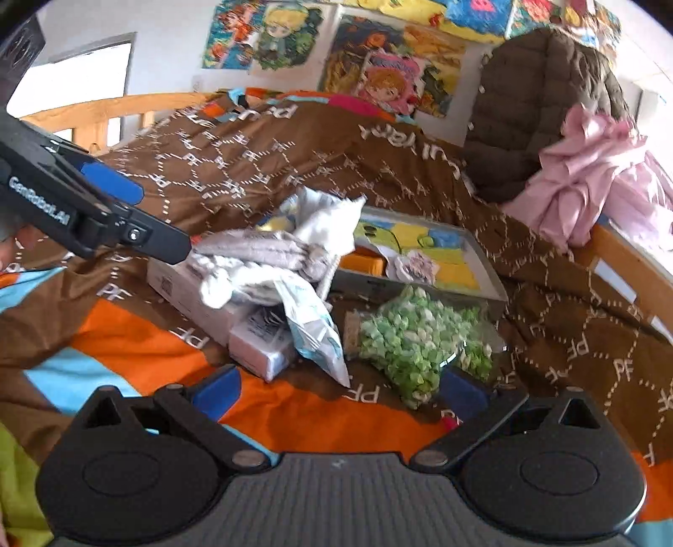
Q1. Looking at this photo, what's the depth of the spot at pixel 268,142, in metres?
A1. approximately 0.686m

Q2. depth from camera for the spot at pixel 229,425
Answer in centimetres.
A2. approximately 23.5cm

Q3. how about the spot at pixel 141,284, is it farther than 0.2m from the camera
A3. yep

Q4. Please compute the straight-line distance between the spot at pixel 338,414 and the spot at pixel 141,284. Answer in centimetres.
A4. approximately 25.7cm

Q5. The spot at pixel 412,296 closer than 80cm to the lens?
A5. yep

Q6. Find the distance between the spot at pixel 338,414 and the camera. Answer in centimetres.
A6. approximately 26.3cm

